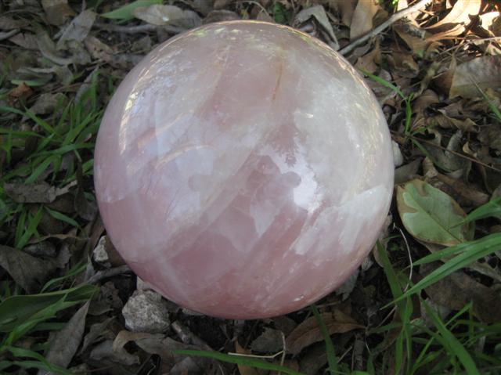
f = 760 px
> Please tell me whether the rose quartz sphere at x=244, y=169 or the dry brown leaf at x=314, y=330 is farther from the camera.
The dry brown leaf is further.
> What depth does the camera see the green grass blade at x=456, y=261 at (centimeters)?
Its depth is about 53.0 cm.
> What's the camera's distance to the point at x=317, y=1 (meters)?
Somewhere near 0.744 m.
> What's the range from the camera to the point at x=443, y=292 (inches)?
The depth is 22.7 in.
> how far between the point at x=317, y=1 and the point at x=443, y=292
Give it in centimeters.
roughly 32.2 cm
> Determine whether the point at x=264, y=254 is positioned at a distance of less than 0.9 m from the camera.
Yes
